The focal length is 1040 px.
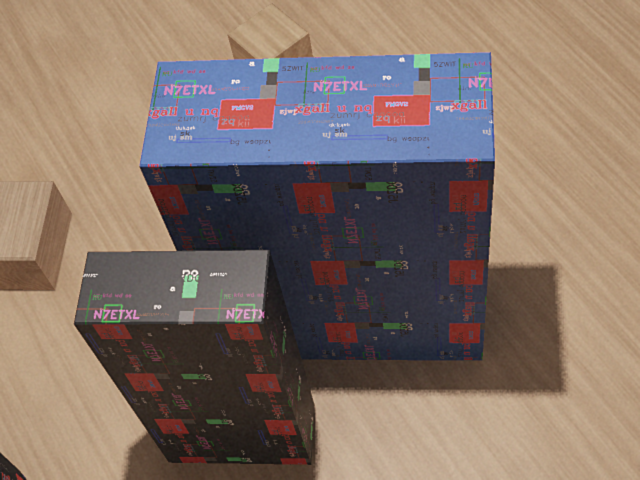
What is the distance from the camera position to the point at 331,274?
0.531m

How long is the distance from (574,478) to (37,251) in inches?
13.54

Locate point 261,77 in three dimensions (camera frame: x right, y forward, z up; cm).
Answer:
(-2.7, 47.5, 7.4)

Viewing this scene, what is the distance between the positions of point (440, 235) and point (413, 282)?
48 millimetres

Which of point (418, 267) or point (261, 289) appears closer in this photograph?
point (261, 289)

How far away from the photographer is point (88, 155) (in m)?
0.722

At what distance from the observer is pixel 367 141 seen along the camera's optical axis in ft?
1.475

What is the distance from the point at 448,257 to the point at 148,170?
0.502 ft

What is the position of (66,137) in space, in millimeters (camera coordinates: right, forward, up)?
(-179, 732, 72)

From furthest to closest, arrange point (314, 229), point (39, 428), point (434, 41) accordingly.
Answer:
point (434, 41) → point (39, 428) → point (314, 229)

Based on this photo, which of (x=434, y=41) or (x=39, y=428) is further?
(x=434, y=41)

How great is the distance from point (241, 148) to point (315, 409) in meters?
0.208

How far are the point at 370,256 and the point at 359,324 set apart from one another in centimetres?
7.6

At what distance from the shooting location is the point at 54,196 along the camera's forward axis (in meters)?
0.665

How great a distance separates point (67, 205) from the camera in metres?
0.688

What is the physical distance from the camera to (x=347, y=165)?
44.7 centimetres

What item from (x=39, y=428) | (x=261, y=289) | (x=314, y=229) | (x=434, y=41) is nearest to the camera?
(x=261, y=289)

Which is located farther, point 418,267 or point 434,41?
point 434,41

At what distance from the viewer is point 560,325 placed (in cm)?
61.7

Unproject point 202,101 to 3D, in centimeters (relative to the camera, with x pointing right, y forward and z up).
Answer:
(-5.3, 47.1, 6.3)

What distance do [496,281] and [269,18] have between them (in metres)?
0.242

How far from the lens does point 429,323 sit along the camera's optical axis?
0.572 meters

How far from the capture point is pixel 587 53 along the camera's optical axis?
2.367ft
